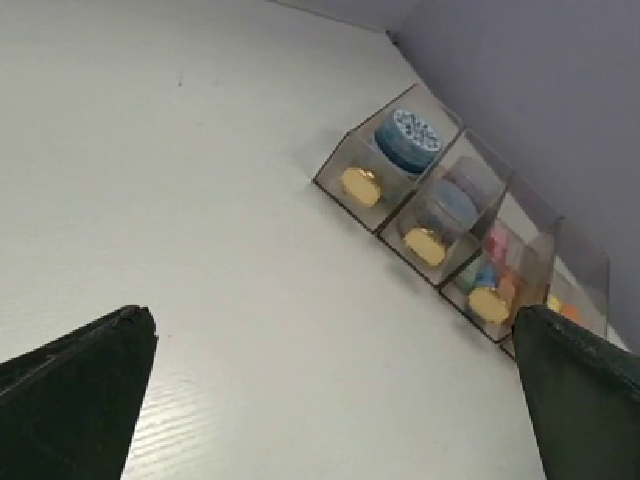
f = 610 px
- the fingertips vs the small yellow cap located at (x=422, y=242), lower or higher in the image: lower
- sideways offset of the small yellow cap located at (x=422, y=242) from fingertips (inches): 2.6 right
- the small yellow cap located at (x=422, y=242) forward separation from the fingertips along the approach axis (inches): 10.4
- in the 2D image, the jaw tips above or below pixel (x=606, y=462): above
